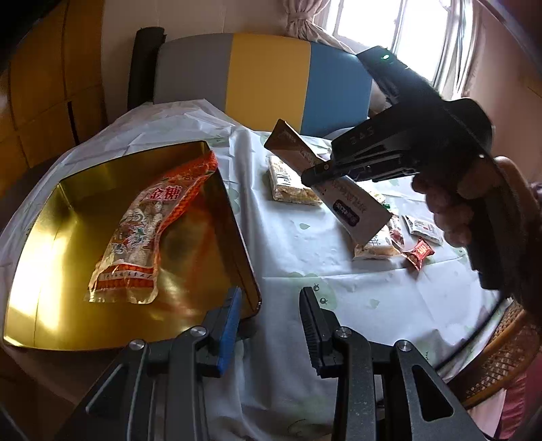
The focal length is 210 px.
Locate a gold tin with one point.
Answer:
(51,271)

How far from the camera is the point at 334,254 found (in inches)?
9.09

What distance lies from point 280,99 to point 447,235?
93.8 centimetres

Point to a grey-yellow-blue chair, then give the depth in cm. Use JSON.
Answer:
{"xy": [264, 78], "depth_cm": 74.3}

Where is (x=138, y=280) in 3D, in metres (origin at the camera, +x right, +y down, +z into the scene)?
(-0.109, 0.036, 0.146)

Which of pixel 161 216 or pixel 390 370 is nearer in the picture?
pixel 390 370

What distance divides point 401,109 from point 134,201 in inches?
11.35

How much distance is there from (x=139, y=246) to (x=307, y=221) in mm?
196

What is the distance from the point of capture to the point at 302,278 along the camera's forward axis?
0.201 meters

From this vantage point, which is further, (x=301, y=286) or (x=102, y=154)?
(x=102, y=154)

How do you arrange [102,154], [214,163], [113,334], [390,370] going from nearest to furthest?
[390,370] → [113,334] → [214,163] → [102,154]

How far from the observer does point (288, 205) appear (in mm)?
276

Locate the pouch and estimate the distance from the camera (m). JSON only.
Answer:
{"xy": [352, 204], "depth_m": 0.174}

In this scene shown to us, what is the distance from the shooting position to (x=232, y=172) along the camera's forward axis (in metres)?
0.312

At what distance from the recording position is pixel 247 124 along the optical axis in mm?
873

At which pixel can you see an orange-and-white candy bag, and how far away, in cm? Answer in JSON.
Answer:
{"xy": [142, 234], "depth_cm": 18.1}

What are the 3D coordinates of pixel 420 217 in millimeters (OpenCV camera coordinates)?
(301, -39, 335)

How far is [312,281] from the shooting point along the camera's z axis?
0.201 meters

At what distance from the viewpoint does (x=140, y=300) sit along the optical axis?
0.144 metres

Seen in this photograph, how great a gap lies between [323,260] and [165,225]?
169mm

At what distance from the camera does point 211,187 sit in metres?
0.240
